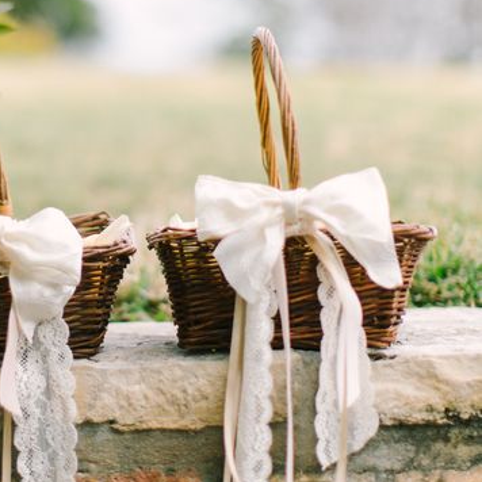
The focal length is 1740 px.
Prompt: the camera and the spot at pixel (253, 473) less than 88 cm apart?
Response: No

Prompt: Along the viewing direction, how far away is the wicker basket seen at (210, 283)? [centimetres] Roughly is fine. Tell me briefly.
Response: It's 136 cm away.

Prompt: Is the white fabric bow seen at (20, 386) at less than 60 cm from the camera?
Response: No

